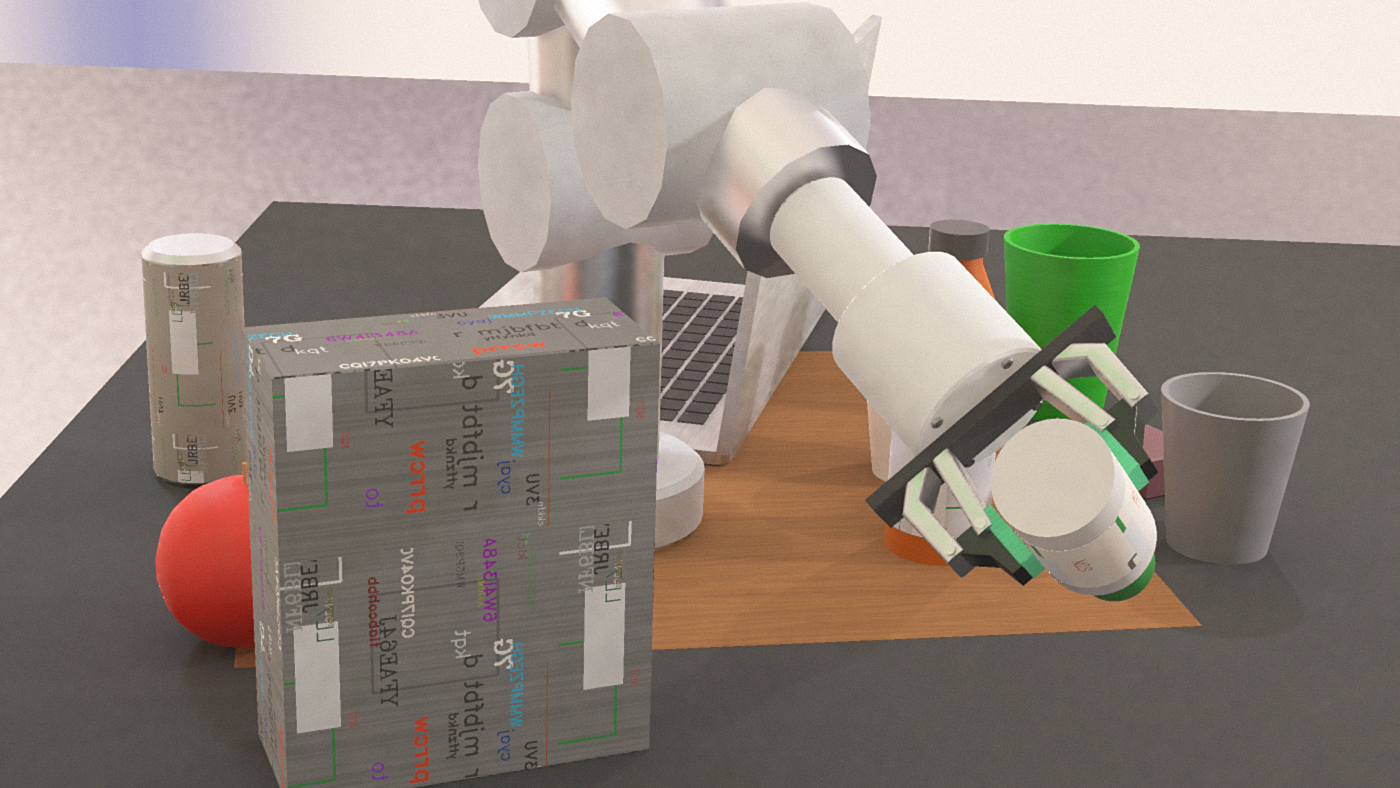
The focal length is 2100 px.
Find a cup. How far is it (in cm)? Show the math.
Position in the image: (1227, 462)
Edges: (1194, 558), (1240, 374)
Span in pixels = sqrt((1240 - 1194)^2 + (558 - 374)^2) = 190 px
Physical span: about 10.6 cm
Depth = focal length * physical span / span in pixels = 2100 * 10.6 / 190 = 117.2 cm
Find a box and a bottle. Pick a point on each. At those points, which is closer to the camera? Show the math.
Box: at (451, 541), depth: about 83.7 cm
Bottle: at (1076, 509), depth: about 71.6 cm
Compare the depths: 71.6 < 83.7
Closer to the camera: bottle
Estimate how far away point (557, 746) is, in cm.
88.6
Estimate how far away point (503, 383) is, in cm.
82.3
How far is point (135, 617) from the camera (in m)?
1.01
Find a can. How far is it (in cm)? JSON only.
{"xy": [195, 357], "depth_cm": 113.6}
